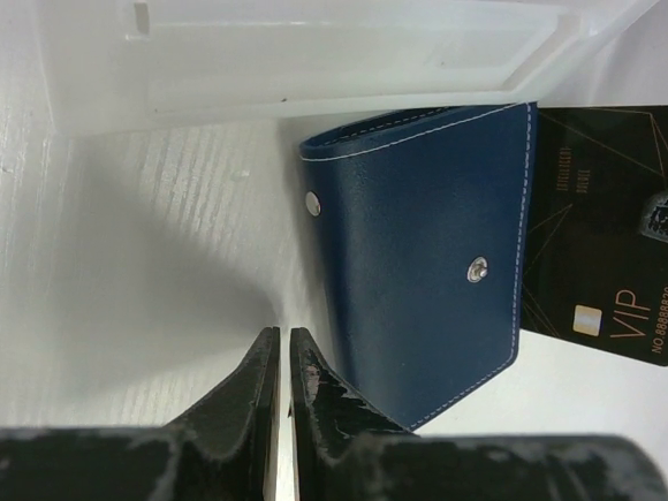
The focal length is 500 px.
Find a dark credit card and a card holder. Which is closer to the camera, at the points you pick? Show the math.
Dark credit card: pixel (607, 276), depth: about 16.5 cm
Card holder: pixel (417, 175), depth: about 13.8 cm
Comparison: 13.8 < 16.5
Answer: card holder
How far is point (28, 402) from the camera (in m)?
0.129
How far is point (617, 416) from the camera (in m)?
0.280
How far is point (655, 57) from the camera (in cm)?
19.4
